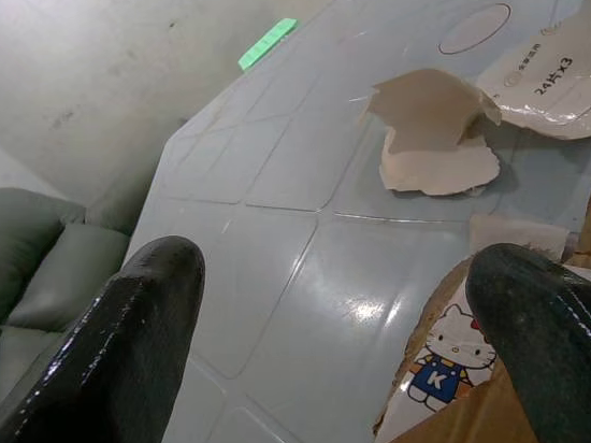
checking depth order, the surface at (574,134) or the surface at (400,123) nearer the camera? the surface at (574,134)
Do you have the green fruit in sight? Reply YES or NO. NO
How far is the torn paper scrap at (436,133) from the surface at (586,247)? 9.7 cm
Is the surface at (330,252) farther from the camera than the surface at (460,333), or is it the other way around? the surface at (330,252)
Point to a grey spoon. not found
